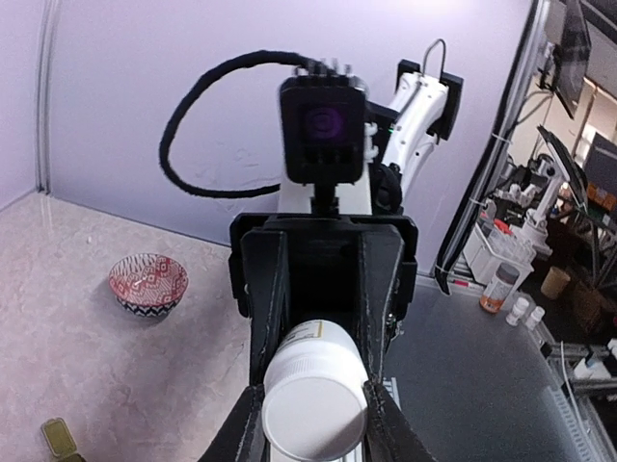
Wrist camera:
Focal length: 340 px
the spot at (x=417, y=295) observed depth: 678 millimeters
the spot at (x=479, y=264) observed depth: 787 millimeters
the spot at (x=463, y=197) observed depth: 686 millimeters
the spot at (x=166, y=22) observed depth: 545 millimeters
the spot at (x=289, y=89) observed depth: 120 millimeters
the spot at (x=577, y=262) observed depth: 2947 millimeters
